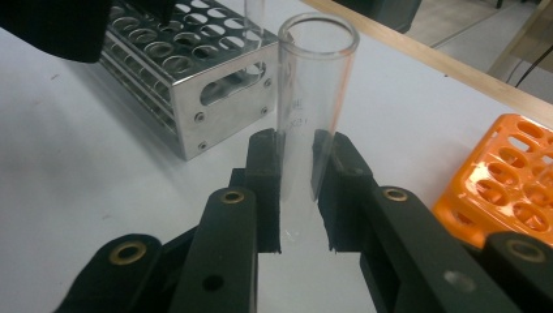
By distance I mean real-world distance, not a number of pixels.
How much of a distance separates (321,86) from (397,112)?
268mm

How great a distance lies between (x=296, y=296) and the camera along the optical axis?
0.171 metres

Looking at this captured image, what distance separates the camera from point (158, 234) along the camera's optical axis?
187 millimetres

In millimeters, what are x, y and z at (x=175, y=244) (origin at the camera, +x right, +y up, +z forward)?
(-24, -21, 67)

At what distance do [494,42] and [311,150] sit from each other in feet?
8.981

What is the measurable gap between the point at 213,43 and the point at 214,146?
82mm

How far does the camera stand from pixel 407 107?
1.004 feet

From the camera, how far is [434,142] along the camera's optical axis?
0.896ft

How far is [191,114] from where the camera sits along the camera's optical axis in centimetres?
20.1

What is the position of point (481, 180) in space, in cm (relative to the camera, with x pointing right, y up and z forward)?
(13.3, -1.6, 18.2)

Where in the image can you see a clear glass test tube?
(313, 78)

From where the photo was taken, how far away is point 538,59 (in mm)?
1108

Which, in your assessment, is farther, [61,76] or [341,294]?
[61,76]

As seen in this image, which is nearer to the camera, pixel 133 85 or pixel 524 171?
pixel 524 171

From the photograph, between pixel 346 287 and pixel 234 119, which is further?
pixel 234 119

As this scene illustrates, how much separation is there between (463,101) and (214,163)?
0.952ft

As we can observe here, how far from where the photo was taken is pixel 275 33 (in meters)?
0.382

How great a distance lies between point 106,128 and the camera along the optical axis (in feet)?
0.793
